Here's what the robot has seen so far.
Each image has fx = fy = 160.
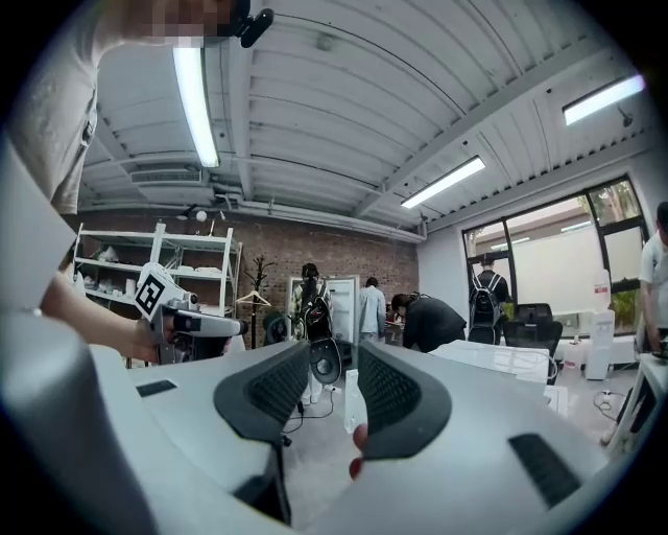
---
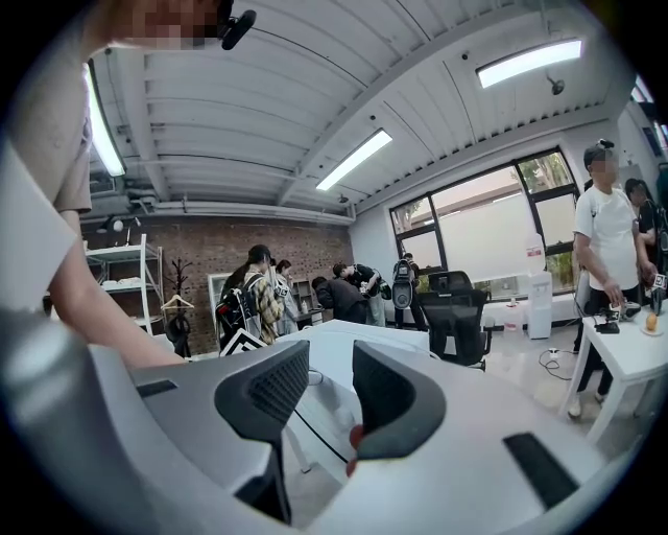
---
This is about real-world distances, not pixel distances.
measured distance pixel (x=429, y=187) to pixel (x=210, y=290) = 4.01 metres.
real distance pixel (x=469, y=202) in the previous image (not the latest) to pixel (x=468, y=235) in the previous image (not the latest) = 0.82 metres.
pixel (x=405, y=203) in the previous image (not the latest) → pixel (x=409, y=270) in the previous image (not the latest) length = 2.05 metres.
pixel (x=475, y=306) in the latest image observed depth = 0.90 metres.
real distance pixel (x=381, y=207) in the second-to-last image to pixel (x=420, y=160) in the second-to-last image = 1.45 metres.
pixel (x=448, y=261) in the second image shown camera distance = 2.64 metres.
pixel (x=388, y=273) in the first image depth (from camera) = 3.42 metres.
